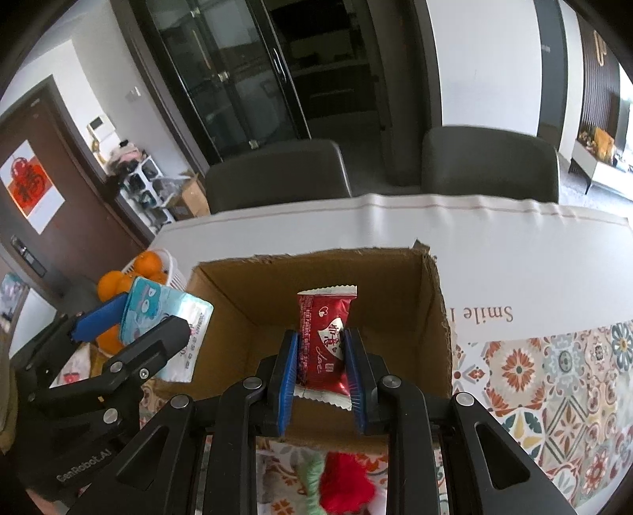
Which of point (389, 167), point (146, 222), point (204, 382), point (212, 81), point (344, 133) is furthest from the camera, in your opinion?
point (344, 133)

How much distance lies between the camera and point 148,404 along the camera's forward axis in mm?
308

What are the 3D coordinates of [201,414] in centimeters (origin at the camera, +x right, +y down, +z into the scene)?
(-3.9, 4.7, 6.4)

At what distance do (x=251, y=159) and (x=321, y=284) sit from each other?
40.5 cm

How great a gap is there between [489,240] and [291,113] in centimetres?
122.7

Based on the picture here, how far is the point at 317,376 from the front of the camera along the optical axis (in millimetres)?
106

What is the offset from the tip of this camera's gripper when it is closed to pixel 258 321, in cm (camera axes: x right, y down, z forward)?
(-8.6, 3.1, 19.7)

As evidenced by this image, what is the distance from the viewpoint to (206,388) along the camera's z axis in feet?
0.753

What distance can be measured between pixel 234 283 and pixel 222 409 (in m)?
0.202

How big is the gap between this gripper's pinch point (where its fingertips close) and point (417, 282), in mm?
122

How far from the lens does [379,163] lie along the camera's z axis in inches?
69.80

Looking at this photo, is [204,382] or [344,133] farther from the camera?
[344,133]

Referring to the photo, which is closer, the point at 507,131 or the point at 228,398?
the point at 228,398

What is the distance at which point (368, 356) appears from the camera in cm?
9.4

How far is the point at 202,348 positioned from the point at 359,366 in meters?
0.210

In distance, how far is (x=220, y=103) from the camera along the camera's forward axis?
3.657 feet

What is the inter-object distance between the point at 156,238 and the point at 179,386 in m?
0.621

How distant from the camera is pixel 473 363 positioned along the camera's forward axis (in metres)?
0.241

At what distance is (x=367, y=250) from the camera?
0.636 feet

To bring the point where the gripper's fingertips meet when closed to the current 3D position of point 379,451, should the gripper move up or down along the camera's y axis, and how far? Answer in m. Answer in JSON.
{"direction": "down", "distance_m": 0.063}

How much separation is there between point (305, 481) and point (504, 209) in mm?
524

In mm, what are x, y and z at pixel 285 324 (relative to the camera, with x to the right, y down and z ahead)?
(-47, 68, 318)

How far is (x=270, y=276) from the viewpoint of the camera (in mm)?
232

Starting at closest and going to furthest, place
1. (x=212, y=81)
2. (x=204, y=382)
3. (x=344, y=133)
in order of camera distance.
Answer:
(x=204, y=382) < (x=212, y=81) < (x=344, y=133)

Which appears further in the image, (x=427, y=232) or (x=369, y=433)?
(x=427, y=232)

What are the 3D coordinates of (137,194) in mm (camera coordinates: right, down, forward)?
(-1362, -582, 1373)

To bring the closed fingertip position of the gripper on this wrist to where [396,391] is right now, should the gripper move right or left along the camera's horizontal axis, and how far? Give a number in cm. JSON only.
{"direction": "right", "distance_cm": 2.3}
